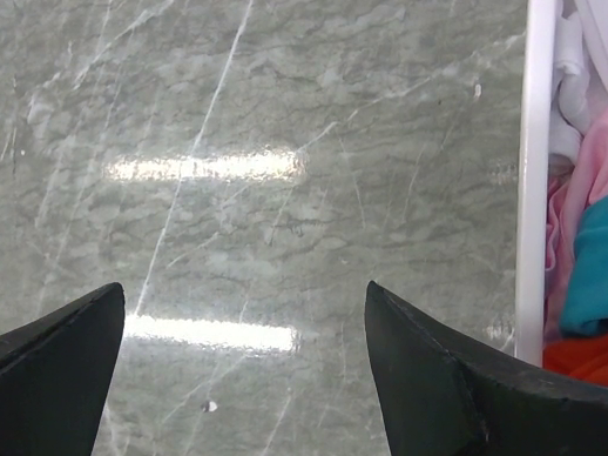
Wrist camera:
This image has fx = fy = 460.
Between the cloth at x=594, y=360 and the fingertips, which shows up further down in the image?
the cloth at x=594, y=360
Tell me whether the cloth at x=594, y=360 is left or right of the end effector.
right
